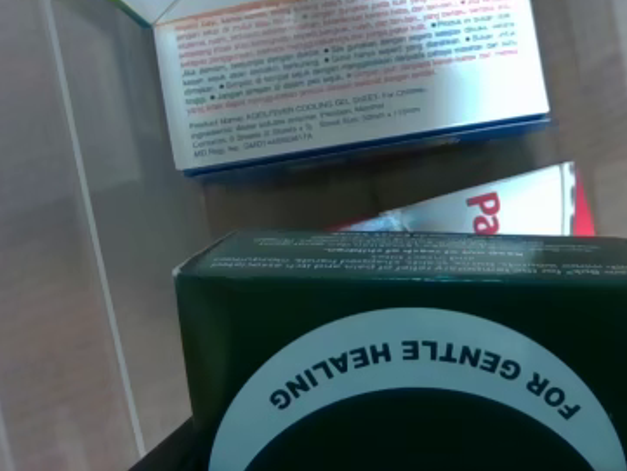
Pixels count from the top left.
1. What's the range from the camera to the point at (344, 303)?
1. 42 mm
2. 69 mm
2. 69 mm
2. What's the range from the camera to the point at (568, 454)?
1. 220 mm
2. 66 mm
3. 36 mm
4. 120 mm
2. 66 mm
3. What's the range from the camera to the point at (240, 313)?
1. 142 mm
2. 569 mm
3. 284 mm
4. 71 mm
4. 71 mm
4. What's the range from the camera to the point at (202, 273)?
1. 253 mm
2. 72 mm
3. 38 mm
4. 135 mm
2. 72 mm
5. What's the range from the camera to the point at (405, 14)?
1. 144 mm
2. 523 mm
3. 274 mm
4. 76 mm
1. 144 mm
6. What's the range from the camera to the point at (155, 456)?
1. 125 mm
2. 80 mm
2. 80 mm
